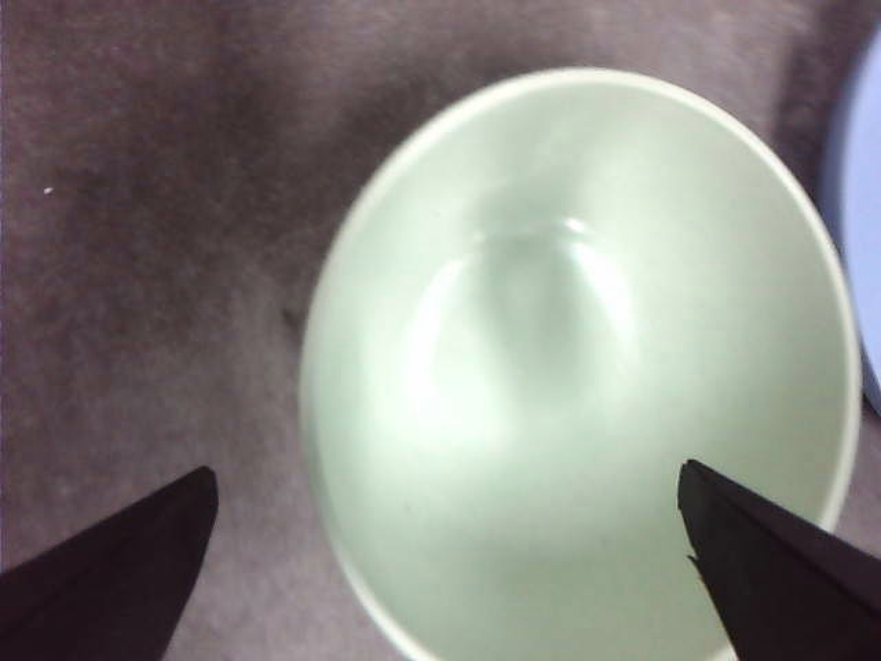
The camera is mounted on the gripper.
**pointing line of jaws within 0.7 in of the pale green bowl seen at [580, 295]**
Nope.

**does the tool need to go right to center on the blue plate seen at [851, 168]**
Yep.

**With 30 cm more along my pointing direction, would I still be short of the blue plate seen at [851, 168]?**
Nope.

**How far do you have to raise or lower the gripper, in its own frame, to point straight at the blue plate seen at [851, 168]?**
The gripper should go 4.9 cm up.

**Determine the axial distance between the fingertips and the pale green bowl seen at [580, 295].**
About 8.0 cm along the axis.

